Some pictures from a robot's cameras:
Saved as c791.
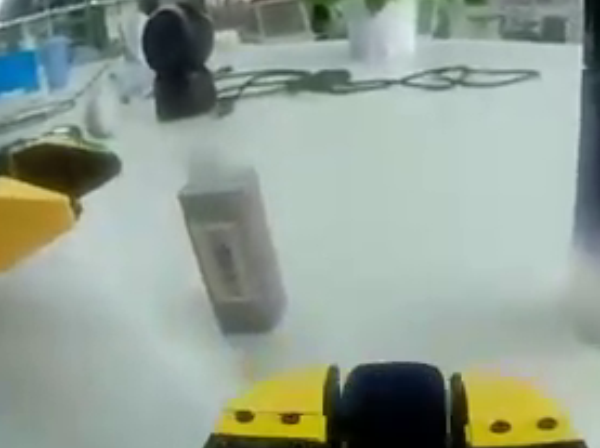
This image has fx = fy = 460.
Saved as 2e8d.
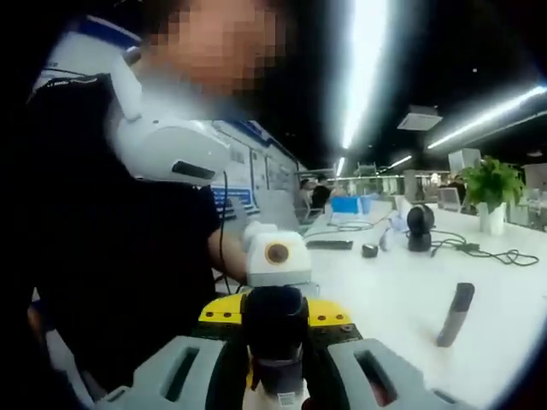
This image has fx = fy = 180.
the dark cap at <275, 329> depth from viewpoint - 7.4 cm
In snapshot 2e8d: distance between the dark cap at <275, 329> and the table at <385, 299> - 26.5 cm
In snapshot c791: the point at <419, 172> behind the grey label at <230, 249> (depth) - 13.0 cm
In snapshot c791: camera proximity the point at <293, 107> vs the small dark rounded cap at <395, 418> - the small dark rounded cap at <395, 418>
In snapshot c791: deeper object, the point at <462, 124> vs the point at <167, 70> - the point at <167, 70>
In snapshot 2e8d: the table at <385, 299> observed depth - 24.6 cm
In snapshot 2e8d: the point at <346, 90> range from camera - 228.3 cm
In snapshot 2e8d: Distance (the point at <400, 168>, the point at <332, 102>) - 310.9 cm
